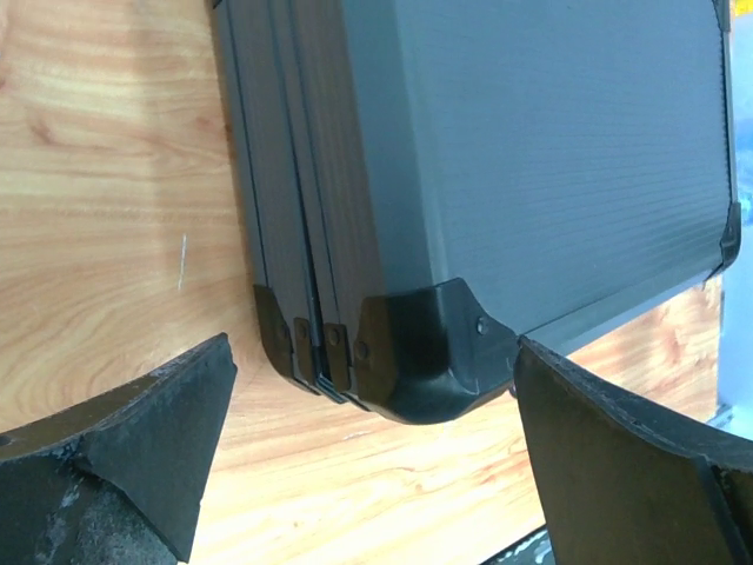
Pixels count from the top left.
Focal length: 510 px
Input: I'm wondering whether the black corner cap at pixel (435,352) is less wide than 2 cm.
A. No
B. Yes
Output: A
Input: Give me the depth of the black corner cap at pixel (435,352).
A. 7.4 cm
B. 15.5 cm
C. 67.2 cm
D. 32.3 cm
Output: B
